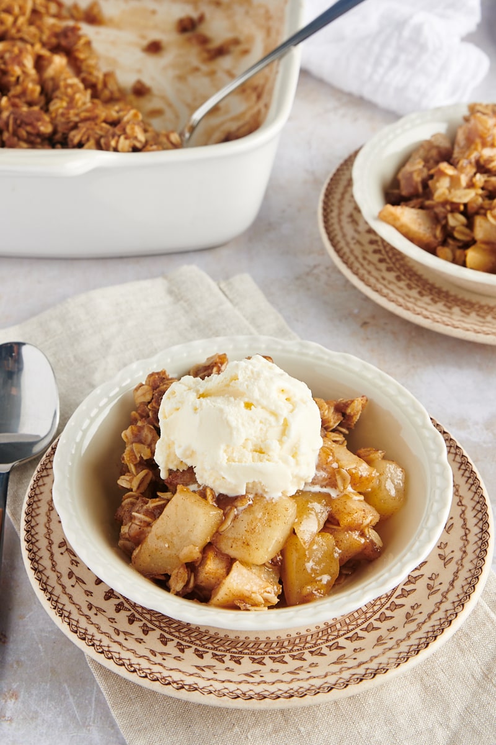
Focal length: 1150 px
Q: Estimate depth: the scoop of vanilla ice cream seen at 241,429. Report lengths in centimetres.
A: 40.2
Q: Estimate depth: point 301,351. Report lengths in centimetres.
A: 46.0
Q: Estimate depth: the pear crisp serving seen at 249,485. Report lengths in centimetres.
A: 40.4
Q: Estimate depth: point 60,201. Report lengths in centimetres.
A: 55.2
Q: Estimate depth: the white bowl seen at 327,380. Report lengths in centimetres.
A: 45.6
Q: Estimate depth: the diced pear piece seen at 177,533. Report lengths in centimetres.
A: 39.8
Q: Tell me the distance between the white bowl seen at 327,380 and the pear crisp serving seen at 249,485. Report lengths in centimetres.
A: 7.0
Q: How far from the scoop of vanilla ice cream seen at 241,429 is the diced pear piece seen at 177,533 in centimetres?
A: 4.2
